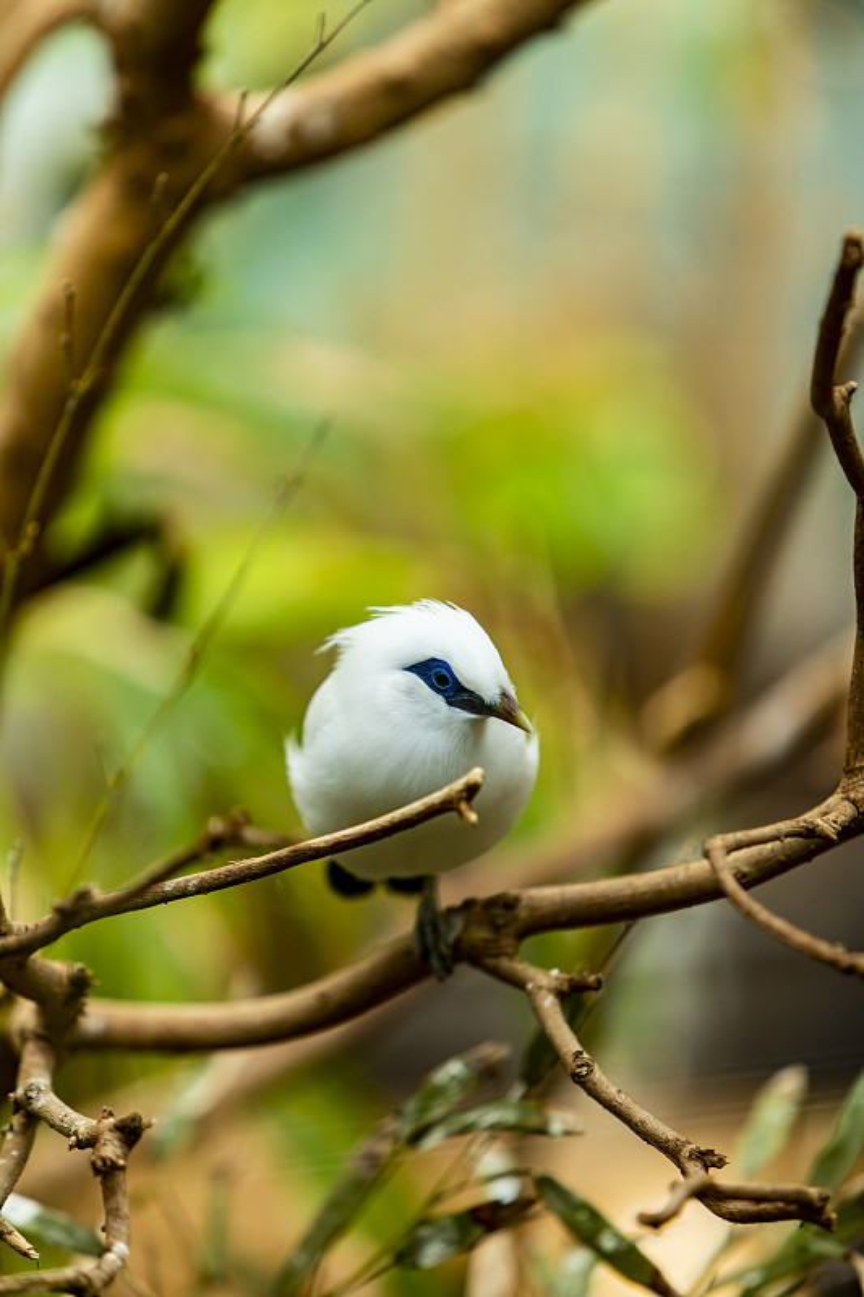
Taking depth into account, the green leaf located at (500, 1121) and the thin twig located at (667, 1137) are 217 mm apart.
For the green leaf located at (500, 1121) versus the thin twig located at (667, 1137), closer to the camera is the thin twig.
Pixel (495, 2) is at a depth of 920 mm.
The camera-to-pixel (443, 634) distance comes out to 629 mm.
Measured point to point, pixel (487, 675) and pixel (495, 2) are 426 mm apart.
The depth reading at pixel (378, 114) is 948 mm.
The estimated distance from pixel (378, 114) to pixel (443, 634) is 405 mm.
